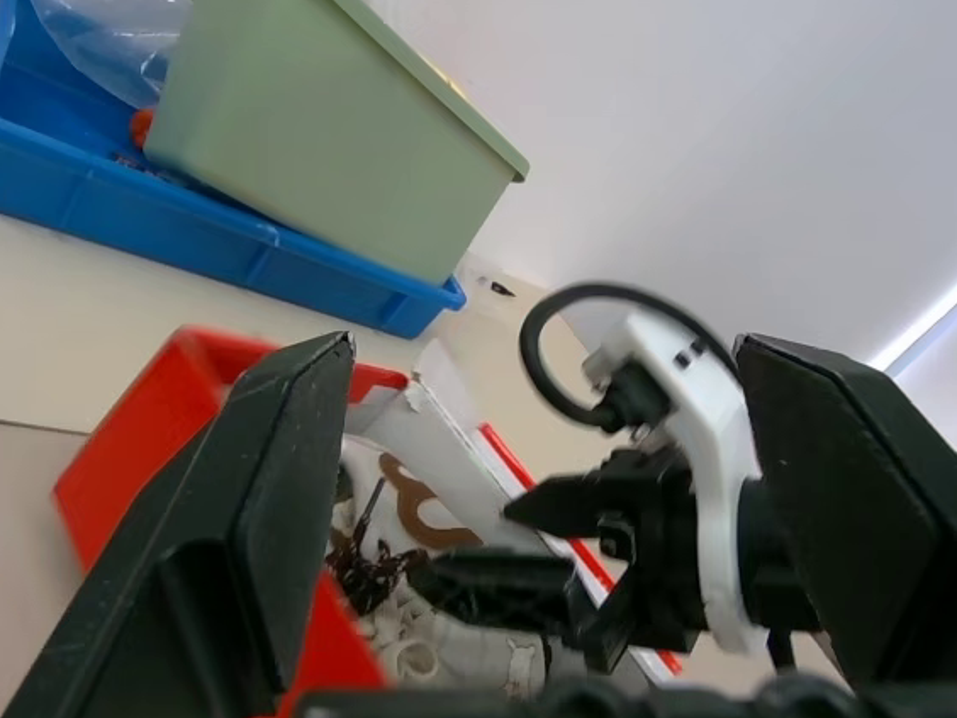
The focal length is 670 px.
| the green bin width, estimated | 15.0 centimetres |
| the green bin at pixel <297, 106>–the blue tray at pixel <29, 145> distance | 15.2 centimetres |
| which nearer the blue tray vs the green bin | The blue tray |
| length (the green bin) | 26.7 centimetres |
